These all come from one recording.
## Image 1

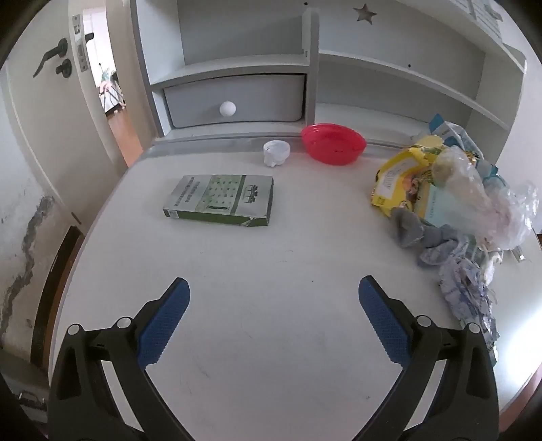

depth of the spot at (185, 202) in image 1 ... 209 mm
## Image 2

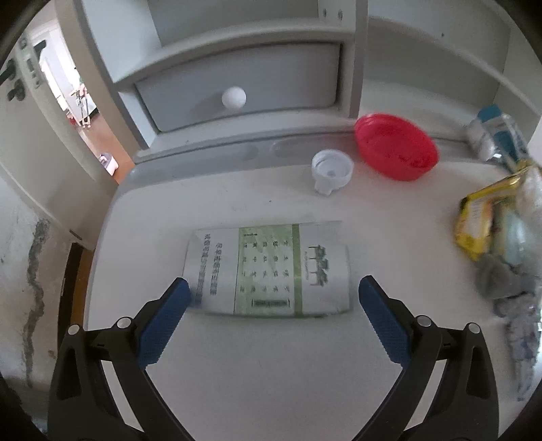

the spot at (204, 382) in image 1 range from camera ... 114 mm
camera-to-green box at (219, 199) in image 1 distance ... 209 mm
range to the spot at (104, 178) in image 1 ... 455 mm
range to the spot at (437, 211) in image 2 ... 138 mm
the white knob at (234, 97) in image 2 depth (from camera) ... 198 mm
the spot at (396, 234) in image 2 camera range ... 134 mm
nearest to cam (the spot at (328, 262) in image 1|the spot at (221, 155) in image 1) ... The spot at (328, 262) in image 1
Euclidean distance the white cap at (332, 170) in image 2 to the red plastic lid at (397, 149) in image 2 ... 79 mm
